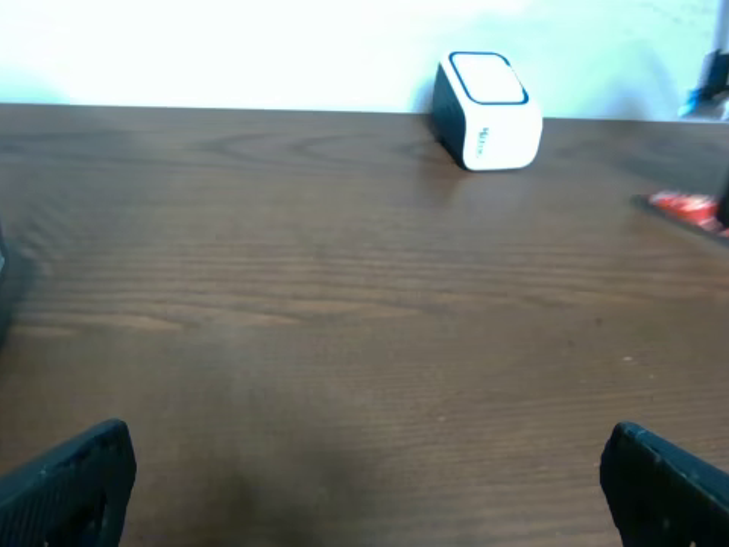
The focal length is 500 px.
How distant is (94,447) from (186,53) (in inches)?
21.45

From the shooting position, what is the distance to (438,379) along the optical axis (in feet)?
0.989

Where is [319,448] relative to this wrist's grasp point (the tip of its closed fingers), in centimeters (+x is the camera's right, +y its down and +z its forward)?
(-2.3, 5.8, 16.3)

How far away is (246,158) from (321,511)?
1.155 ft

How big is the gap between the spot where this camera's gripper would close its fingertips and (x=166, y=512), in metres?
0.176

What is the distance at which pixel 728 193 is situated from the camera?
1.404 feet

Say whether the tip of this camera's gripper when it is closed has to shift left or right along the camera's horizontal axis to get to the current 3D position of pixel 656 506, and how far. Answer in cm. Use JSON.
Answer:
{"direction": "right", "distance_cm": 4.8}

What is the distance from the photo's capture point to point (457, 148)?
51.2cm

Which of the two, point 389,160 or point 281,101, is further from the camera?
point 281,101

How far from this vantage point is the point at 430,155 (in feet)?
1.747

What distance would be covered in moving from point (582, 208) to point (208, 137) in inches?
15.15

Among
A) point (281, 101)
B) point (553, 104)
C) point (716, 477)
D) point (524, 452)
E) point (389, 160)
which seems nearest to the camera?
point (716, 477)

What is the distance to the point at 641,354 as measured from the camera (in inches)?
13.19

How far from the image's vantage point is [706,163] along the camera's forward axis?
59.4 cm

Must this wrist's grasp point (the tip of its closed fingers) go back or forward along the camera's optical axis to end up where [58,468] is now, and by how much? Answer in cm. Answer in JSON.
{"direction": "back", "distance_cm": 1.8}

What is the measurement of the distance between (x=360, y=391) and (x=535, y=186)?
32.1cm

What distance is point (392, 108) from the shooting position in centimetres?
61.5

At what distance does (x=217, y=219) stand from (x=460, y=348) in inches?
8.72

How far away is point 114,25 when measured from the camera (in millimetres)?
508

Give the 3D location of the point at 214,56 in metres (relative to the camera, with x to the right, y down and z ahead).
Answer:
(-0.165, -0.239, 0.543)

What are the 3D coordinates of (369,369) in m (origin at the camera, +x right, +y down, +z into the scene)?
(0.003, 0.059, 0.302)

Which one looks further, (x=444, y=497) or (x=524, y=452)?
(x=524, y=452)

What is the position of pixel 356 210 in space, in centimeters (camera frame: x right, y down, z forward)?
(-0.7, -5.6, 43.6)

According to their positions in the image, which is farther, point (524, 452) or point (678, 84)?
point (678, 84)

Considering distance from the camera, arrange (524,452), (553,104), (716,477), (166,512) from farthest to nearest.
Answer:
(553,104) → (524,452) → (166,512) → (716,477)

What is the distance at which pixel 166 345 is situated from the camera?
300 millimetres

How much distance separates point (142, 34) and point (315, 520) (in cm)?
51.4
